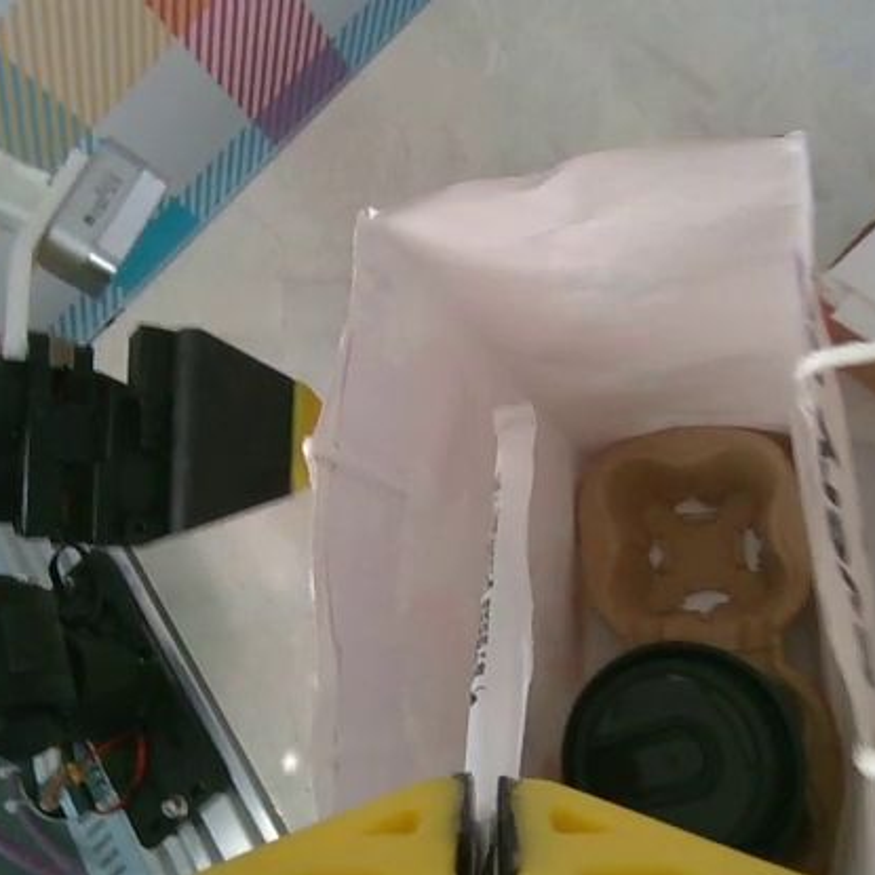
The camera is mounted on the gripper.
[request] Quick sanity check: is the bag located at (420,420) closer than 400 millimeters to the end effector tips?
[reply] Yes
